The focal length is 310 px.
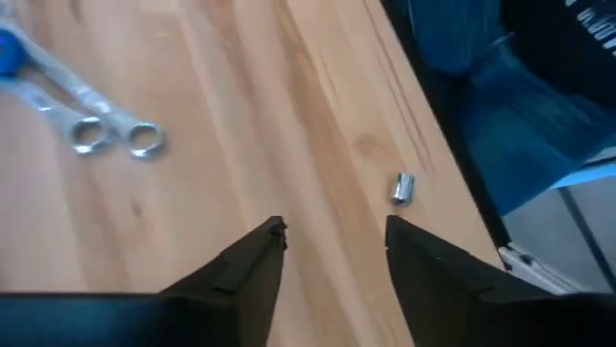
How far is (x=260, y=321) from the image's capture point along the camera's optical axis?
2.96 inches

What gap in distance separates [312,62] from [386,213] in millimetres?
129

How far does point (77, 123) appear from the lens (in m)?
0.18

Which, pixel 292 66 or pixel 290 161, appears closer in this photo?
pixel 290 161

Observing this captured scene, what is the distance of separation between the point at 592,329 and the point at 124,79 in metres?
0.23

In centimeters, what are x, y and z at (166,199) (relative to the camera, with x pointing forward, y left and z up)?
(18.1, 8.4, -1.3)

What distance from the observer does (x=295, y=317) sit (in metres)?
0.18

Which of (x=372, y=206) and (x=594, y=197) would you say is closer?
(x=372, y=206)

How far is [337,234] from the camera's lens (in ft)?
0.69

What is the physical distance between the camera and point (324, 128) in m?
0.23

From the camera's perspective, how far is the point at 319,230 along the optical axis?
206 mm

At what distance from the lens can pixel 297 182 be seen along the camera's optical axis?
211mm

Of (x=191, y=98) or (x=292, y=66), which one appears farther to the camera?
(x=292, y=66)

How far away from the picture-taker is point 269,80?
22.7cm

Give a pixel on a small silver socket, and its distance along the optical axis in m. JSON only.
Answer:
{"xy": [402, 188], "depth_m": 0.234}

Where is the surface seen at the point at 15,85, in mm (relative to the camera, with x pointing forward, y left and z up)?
(172, 164, 51)

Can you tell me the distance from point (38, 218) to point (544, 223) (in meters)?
1.33

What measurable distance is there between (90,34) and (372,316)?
0.833 ft
